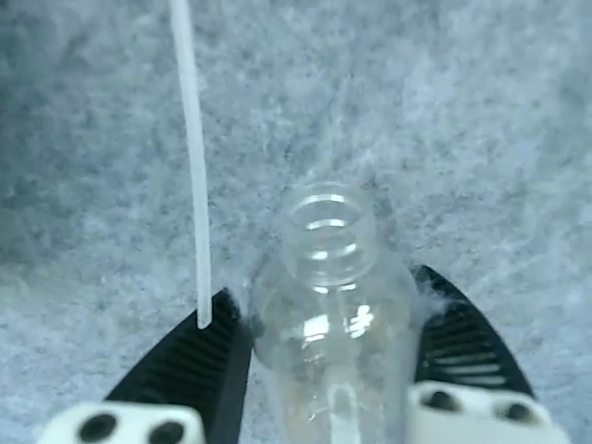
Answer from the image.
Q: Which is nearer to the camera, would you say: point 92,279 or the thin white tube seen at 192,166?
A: the thin white tube seen at 192,166
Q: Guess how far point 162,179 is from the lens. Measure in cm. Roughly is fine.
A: 10 cm
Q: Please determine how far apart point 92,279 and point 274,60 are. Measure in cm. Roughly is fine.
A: 9 cm
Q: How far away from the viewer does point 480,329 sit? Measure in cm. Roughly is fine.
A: 10 cm
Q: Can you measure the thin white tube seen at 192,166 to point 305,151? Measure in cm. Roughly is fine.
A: 3 cm
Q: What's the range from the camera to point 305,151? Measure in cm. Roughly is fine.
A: 10 cm
